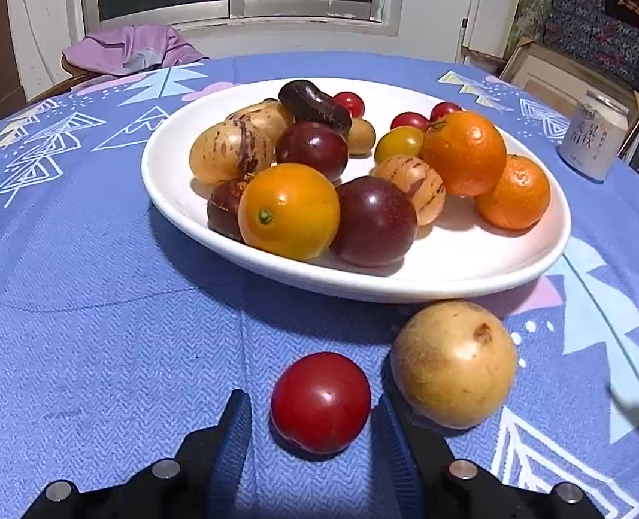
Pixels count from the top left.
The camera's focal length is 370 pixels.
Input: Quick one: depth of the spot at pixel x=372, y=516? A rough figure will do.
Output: 0.10 metres
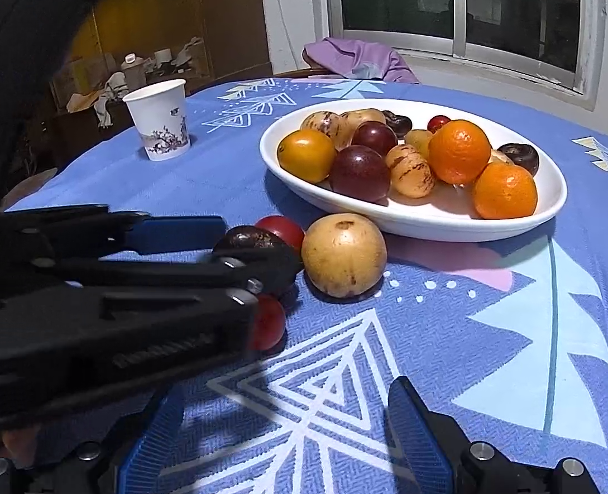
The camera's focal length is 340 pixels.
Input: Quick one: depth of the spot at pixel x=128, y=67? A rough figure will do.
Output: 1.09 metres
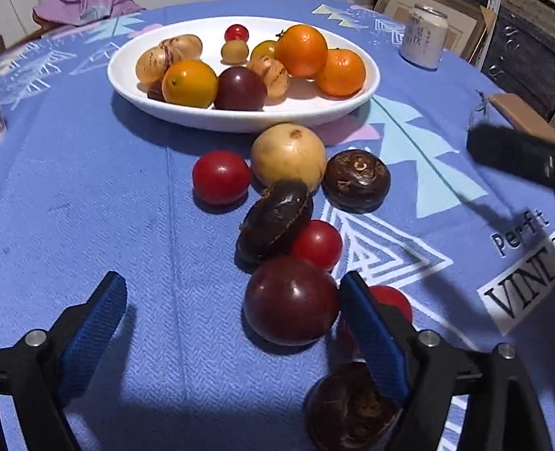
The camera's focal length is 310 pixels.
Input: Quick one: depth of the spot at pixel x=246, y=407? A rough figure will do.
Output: 0.11 metres
